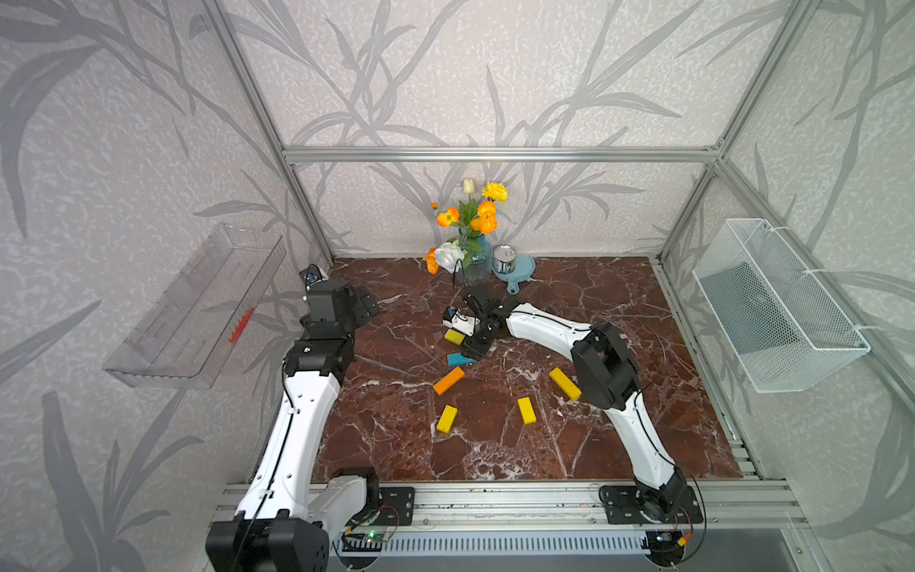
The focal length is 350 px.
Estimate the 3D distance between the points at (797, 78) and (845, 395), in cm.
65.8
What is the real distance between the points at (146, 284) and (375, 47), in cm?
65.7
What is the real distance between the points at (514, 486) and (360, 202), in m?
0.901
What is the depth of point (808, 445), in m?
0.731
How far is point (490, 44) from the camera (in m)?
0.787
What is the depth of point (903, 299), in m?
0.568
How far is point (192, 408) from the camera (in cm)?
69.9
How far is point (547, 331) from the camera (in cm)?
65.2
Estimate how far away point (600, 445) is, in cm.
84.0
